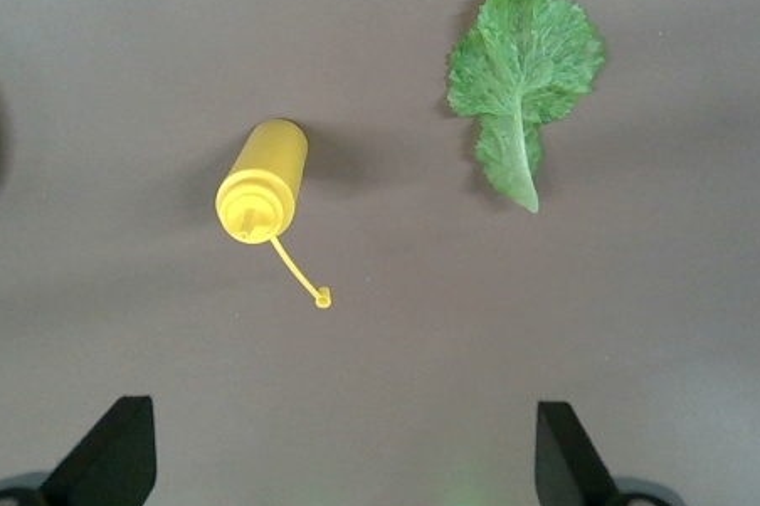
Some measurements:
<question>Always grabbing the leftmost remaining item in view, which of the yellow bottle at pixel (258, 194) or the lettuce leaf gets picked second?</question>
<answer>the lettuce leaf</answer>
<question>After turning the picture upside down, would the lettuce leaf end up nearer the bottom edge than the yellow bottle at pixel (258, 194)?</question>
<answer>yes</answer>
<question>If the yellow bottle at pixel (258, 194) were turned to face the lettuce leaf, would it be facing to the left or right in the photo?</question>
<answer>right</answer>
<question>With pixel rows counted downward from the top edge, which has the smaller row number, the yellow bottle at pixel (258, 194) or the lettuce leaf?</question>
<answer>the lettuce leaf</answer>
